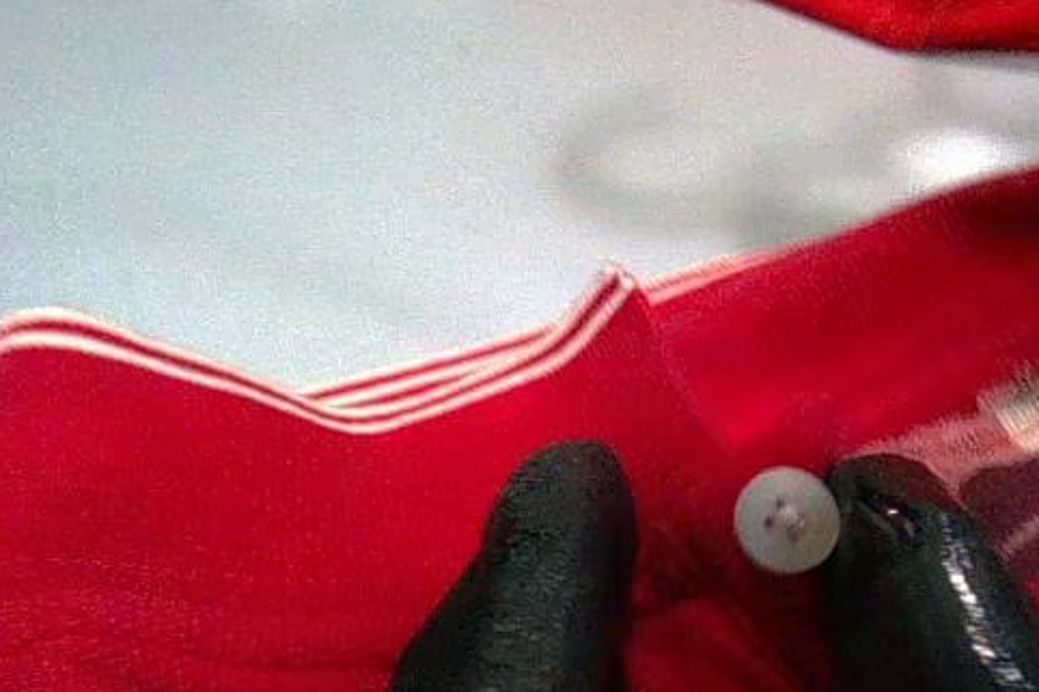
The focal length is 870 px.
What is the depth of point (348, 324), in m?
0.178
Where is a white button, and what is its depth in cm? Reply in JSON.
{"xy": [787, 518], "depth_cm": 8.7}
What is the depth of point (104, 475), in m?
0.102
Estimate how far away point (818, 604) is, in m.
0.089
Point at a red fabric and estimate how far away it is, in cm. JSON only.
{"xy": [197, 557], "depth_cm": 9.9}
